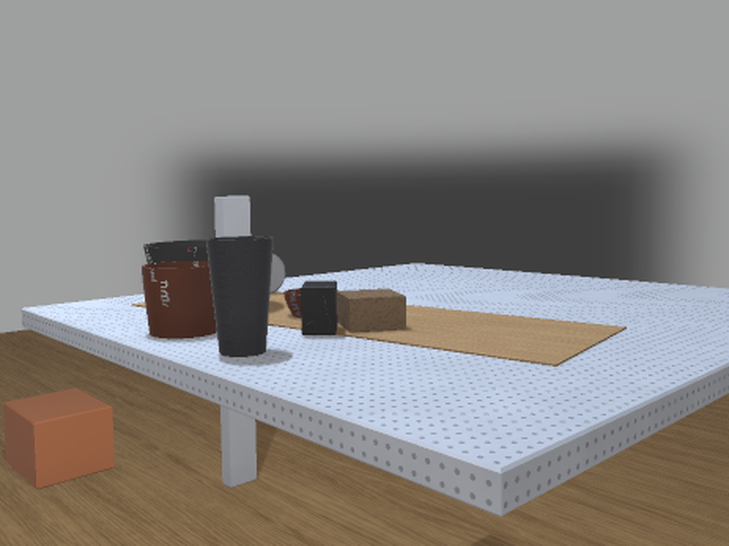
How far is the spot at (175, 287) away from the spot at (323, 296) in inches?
6 in
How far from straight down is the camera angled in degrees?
84 degrees
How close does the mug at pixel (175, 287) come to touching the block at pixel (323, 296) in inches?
4 in
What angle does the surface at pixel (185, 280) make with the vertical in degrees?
4 degrees
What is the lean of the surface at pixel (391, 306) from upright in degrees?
1 degree
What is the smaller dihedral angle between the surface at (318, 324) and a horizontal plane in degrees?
90 degrees
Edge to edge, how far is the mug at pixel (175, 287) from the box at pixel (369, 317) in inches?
5 in
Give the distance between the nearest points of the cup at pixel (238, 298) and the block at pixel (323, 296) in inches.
2 in
